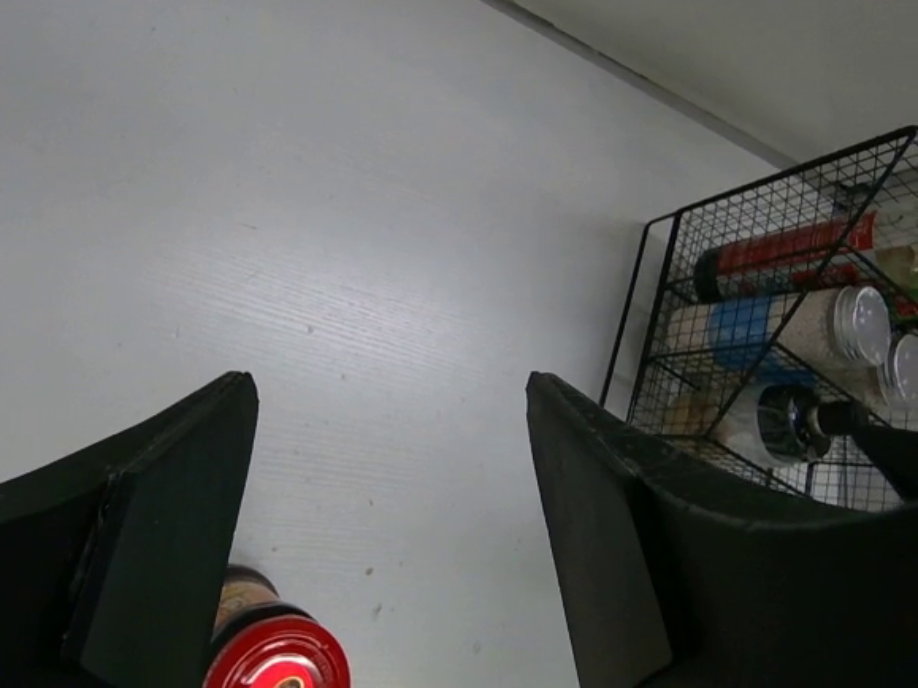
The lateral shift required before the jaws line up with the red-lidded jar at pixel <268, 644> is 5.6 cm left.
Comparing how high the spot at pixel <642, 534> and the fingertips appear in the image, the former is lower.
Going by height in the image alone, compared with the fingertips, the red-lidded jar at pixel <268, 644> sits lower.
